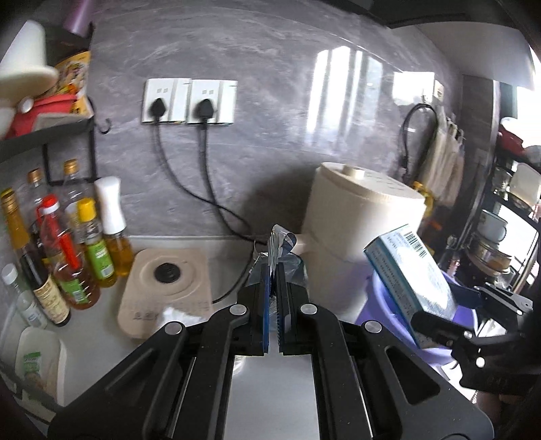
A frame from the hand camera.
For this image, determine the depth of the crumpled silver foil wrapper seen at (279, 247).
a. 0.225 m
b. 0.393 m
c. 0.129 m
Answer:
c
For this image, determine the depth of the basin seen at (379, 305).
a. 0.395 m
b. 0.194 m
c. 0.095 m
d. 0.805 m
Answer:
b
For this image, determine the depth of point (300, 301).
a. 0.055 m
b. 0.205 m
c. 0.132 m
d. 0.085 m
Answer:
d
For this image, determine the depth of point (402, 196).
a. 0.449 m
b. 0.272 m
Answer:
b
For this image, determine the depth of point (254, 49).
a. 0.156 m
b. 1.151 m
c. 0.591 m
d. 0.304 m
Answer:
d
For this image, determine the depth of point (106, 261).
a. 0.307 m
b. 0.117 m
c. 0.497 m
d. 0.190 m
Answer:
a
